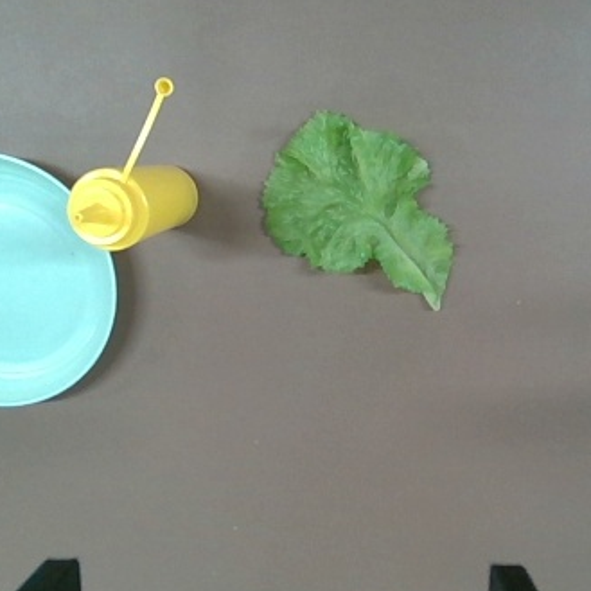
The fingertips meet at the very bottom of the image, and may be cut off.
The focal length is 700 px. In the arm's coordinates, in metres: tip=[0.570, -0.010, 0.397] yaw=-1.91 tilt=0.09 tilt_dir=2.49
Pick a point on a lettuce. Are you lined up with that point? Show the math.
Lettuce: pixel (354, 211)
Spot straight below the gripper: (332, 299)
Error right in the picture ≈ 0.018 m
Error up in the picture ≈ 0.070 m
Picture right, in the arm's axes = (cos(yaw), sin(yaw)) = (cos(-1.91), sin(-1.91)) = (-0.333, -0.943)
Picture up, in the arm's axes = (-sin(yaw), cos(yaw)) = (0.943, -0.333)
Move = error right · picture right + error up · picture up = 0.018 · (-0.333, -0.943) + 0.070 · (0.943, -0.333) = (0.060, -0.040) m
Goal = tip + move = (0.570, -0.010) + (0.060, -0.040) = (0.630, -0.050) m
Distance to move = √(0.060² + (-0.040)²) = 0.072 m
Lined up (within 0.02 m)? 0.072 ≥ 0.02, so no
